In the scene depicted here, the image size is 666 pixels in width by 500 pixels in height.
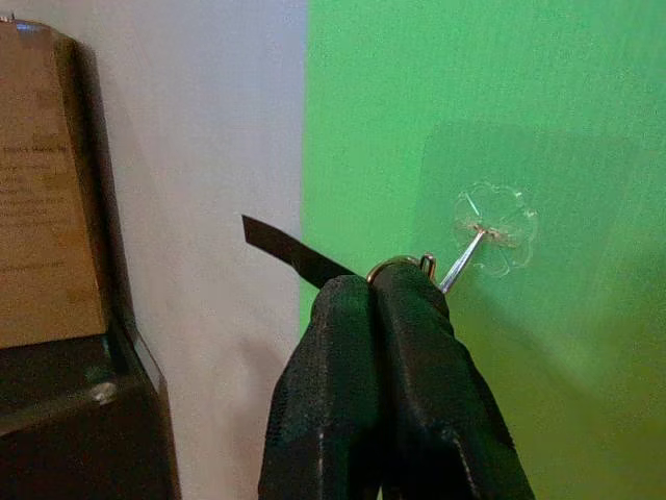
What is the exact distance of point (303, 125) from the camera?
0.177m

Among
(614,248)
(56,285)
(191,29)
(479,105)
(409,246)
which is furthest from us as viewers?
(56,285)

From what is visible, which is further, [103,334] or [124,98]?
[103,334]

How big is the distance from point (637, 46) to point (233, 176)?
199 mm

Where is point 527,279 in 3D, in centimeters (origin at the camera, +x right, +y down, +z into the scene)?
(4.8, 0.8, 10.4)

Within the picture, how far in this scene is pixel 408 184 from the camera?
0.431 feet

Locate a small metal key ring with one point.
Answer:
(377, 271)

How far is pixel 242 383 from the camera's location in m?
0.289

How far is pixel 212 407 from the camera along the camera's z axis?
357 mm

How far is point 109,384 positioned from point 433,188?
1.619ft

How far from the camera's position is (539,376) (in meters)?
0.106

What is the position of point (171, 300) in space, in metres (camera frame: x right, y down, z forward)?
(-0.160, 0.054, 0.417)

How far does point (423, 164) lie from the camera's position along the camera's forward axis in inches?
4.94

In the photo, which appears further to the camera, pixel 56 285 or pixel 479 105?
pixel 56 285

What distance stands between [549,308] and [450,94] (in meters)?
0.061

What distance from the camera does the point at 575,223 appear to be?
93 mm

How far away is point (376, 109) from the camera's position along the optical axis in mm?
138

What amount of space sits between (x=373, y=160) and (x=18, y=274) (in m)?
0.544
